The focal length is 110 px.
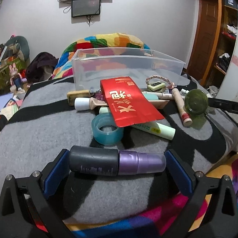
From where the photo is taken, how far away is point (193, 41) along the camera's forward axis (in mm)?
1535

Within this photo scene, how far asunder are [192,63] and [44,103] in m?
2.63

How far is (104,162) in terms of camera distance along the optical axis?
87 mm

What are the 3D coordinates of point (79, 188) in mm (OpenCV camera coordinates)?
(-36, 65, 86)

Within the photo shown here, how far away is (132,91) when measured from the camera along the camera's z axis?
16.4cm

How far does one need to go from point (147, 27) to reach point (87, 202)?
2.11m

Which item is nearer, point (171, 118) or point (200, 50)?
point (171, 118)

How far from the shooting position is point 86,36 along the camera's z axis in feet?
4.25

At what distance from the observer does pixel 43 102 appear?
0.19m

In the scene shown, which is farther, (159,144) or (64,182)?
(159,144)

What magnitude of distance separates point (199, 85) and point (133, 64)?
28.3cm

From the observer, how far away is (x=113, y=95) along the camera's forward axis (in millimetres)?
160

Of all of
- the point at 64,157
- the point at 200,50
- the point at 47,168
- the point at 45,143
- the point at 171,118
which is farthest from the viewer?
the point at 200,50

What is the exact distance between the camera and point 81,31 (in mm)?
1212

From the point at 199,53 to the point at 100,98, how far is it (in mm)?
2443

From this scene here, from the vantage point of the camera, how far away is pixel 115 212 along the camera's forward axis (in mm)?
73

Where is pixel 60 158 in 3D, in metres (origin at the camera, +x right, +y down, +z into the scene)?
(-0.052, 0.036, 0.086)

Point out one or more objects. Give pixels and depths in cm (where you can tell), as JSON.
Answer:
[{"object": "purple cap", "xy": [128, 162], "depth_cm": 8.9}, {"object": "pale green tube", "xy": [156, 131], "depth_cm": 13.2}, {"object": "round dark green glass bottle", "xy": [196, 101]}, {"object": "translucent teal tape roll", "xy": [107, 131]}, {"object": "clear rectangular plastic bin", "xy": [127, 69]}]
